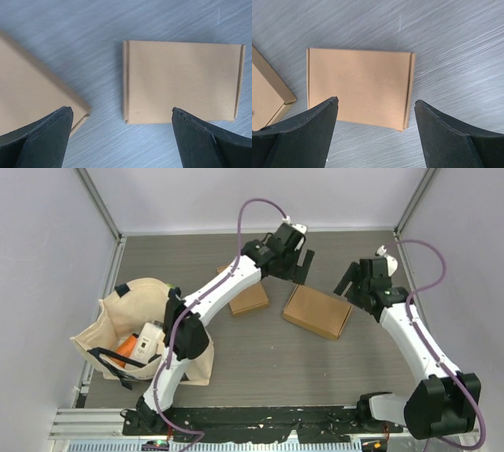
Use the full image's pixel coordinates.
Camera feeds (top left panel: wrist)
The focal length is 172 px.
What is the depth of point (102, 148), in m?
0.320
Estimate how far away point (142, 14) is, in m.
0.292
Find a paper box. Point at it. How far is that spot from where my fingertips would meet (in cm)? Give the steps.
Where the fingertips would meet: at (122, 111), depth ≈ 14.9 cm
Paper box: at (182, 82), depth ≈ 28.0 cm
Ahead = object depth - fingertip depth = 28.0 - 14.9 = 13.1 cm
Right of the fingertips ≈ 9.6 cm
Down from the fingertips ≈ -3.0 cm
Straight-line distance = sqrt(ahead^2 + right^2 + down^2) = sqrt(13.1^2 + 9.6^2 + (-3.0)^2) = 16.5 cm
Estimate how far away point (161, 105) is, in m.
0.282
